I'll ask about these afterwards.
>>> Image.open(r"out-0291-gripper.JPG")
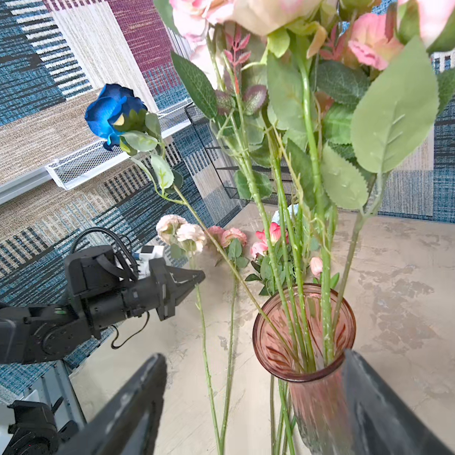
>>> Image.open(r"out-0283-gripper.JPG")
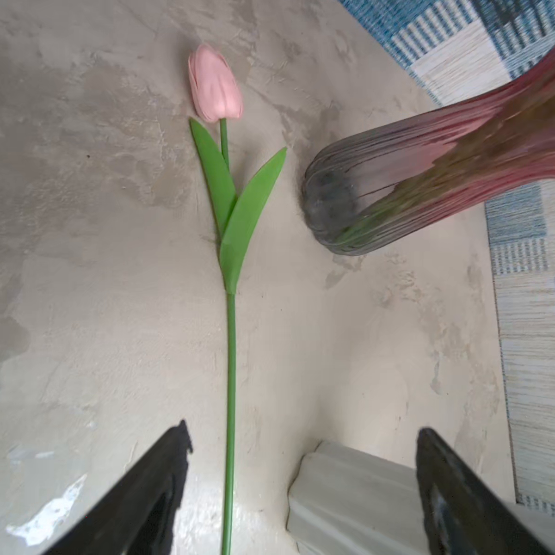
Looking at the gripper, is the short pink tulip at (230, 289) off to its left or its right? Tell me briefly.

Left, no doubt.

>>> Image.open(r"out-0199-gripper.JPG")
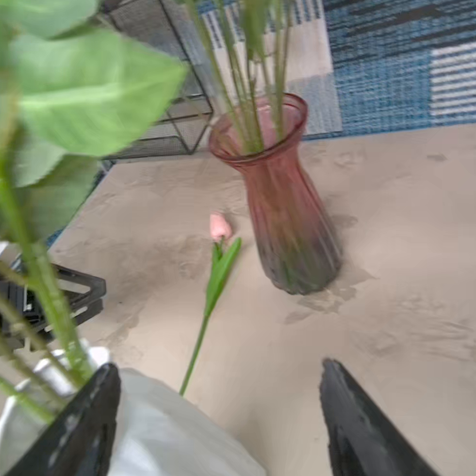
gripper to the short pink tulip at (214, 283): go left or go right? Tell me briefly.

Left, judging by the image.

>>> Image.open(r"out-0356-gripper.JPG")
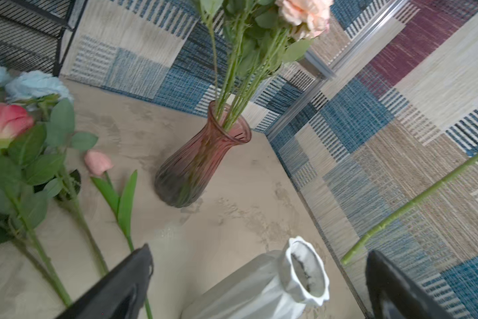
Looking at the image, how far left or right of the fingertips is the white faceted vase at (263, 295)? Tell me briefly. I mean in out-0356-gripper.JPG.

Around 0.003 m right.

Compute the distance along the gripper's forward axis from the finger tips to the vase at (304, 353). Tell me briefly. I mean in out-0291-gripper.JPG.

The vase at (304, 353): 0.120 m.

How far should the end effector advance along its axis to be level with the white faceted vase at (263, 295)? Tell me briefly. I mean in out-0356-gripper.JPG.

0.087 m forward.

